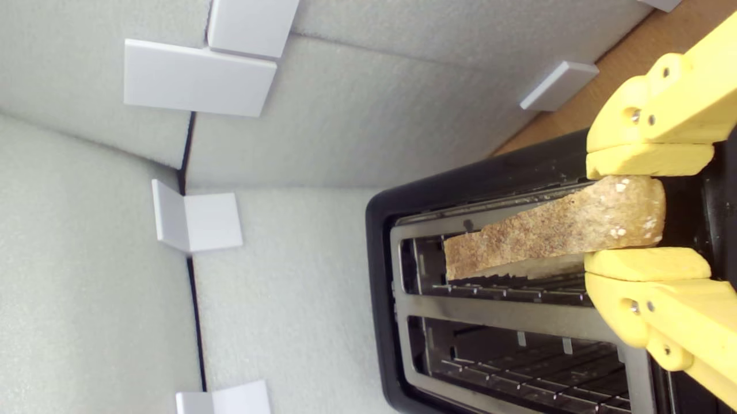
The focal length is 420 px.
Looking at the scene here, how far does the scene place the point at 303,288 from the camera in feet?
1.580

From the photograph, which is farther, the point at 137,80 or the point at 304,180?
the point at 304,180

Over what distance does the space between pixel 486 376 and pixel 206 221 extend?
1.031ft

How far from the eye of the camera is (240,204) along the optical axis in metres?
0.493

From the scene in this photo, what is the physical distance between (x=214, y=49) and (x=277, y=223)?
0.213 metres

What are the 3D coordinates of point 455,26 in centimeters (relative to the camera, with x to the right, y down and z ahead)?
(8.8, -17.0, 38.6)

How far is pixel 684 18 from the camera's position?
412 mm

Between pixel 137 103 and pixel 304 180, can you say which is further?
pixel 304 180

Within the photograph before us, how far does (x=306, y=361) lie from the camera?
445 mm

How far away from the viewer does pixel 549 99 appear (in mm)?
505

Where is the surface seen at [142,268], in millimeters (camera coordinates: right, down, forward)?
(-183, 44, 371)

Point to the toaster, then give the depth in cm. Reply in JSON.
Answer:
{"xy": [506, 314], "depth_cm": 30.6}

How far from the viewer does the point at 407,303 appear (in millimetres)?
396

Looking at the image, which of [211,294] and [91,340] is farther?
[211,294]

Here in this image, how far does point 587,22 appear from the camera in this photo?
42.0cm

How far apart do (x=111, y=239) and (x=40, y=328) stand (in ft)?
0.315

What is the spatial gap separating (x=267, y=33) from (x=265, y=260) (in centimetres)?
23.7

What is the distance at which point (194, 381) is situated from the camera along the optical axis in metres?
0.375

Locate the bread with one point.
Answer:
[552, 232]
